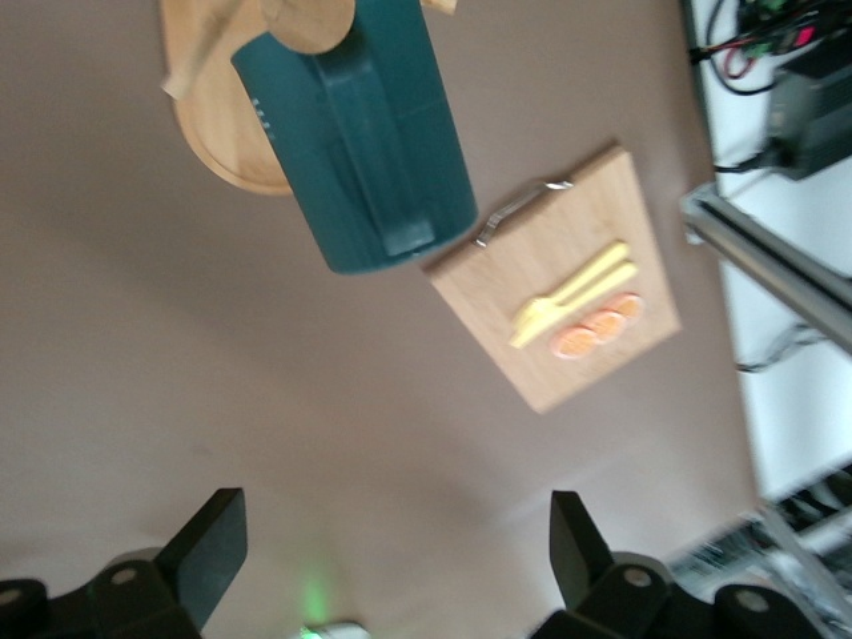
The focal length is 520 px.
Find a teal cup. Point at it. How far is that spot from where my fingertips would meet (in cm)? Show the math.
Where the fingertips would meet: pixel (397, 520), depth ≈ 16.4 cm
Teal cup: pixel (356, 119), depth ≈ 18.1 cm
Ahead = object depth − fingertip depth = 18.1 − 16.4 = 1.7 cm
Right of the fingertips ≈ -1.6 cm
Down from the fingertips ≈ -13.5 cm
Distance = √(ahead² + right² + down²) = √(1.7² + (-1.6)² + (-13.5)²) = 13.7 cm
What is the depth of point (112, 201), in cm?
41.9
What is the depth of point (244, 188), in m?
0.444
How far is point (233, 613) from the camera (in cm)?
92.5
